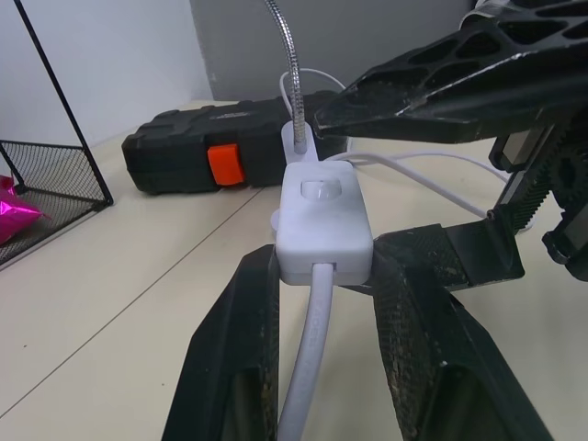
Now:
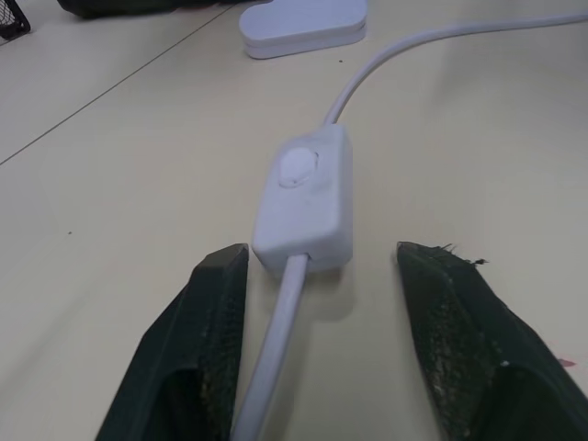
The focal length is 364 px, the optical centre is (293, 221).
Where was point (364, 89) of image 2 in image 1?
hidden
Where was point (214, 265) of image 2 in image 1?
on the gripper
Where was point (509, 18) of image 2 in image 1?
[453, 215]
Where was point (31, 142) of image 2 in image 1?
[124, 304]
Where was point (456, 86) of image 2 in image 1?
hidden
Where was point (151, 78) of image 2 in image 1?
[206, 252]
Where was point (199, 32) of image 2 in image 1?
[238, 212]
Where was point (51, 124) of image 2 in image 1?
[137, 289]
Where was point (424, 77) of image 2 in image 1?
hidden
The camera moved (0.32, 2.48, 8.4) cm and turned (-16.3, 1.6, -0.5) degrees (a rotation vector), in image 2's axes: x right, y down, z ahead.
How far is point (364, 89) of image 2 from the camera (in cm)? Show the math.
Same point in image 1: hidden, so can't triangulate
Depth: about 16.9 cm
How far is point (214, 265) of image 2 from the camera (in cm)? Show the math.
Same point in image 1: it moves with the camera, so can't triangulate
Depth: about 8.8 cm
